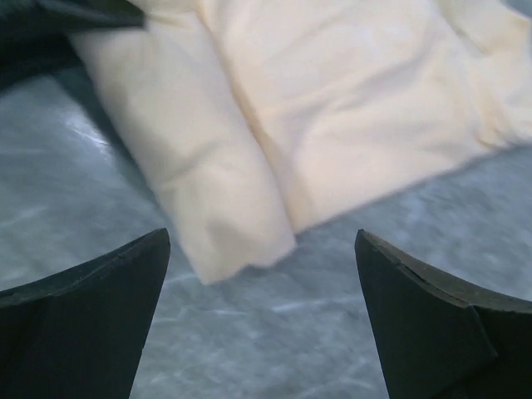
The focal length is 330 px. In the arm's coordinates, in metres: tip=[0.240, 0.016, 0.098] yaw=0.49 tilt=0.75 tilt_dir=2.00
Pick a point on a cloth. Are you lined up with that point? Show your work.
Cloth: at (268, 116)
Where the gripper would land if lowered straight down: (260, 222)
Gap right in the picture ≈ 0.007 m
Gap up in the picture ≈ 0.066 m
Picture right, in the arm's axes = (cos(yaw), sin(yaw)) = (cos(0.49), sin(0.49)) = (0.882, 0.471)
Picture up, in the arm's axes = (-sin(yaw), cos(yaw)) = (-0.471, 0.882)
Move = gap right · picture right + gap up · picture up = 0.007 · (0.882, 0.471) + 0.066 · (-0.471, 0.882) = (-0.025, 0.062) m
New position = tip + move = (0.240, 0.016) + (-0.025, 0.062) = (0.215, 0.078) m
Distance to move = √((-0.025)² + 0.062²) = 0.067 m
Lined up (within 0.02 m)? 0.067 ≥ 0.02, so no
